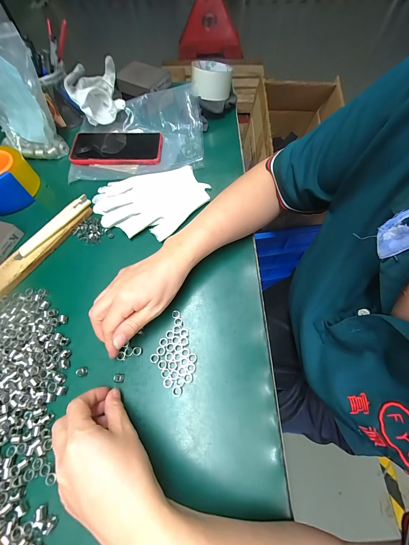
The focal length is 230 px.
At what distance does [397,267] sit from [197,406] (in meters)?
0.232

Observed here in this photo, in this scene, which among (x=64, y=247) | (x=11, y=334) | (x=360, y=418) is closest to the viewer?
(x=360, y=418)

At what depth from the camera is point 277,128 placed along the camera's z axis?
73.7 centimetres

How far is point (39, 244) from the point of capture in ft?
1.118

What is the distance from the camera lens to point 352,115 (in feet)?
0.700

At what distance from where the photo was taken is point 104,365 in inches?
11.11

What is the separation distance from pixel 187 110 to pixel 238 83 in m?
1.693

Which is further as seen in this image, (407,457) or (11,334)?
(11,334)

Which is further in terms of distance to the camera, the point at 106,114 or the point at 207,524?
the point at 106,114

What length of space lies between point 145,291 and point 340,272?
0.658ft

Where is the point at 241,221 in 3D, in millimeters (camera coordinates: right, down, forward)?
(52, -71, 318)

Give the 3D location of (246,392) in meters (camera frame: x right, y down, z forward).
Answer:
(0.048, 0.138, 0.265)

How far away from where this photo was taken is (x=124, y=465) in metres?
0.182

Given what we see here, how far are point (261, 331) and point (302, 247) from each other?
0.525 metres

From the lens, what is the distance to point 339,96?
58.2 cm

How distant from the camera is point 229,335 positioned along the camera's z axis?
0.949 ft

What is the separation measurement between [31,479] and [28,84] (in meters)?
0.536

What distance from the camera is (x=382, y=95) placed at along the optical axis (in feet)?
0.618

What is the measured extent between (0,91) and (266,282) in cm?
89.1

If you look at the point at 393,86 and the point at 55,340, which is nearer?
the point at 393,86

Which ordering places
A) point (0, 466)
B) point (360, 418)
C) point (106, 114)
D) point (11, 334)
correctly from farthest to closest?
point (106, 114) → point (11, 334) → point (0, 466) → point (360, 418)

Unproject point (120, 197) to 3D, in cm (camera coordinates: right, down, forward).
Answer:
(-13.9, -12.3, 38.0)

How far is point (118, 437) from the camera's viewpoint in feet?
0.657
